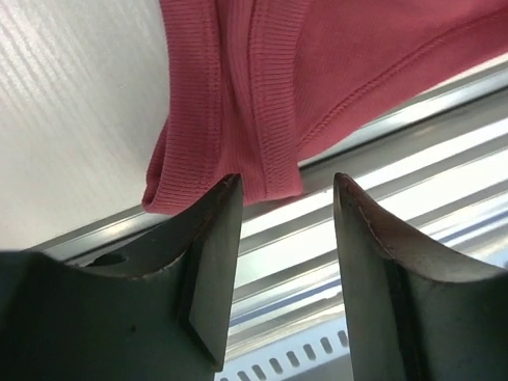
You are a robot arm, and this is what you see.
Would the fabric @ <321, 2> remain out ahead of the end effector after it moves 69 mm forward? True or false?
=> false
Sideways, where's the fabric @ <321, 2> compared to the fingertips? I need it in millimeters.
=> right 12 mm
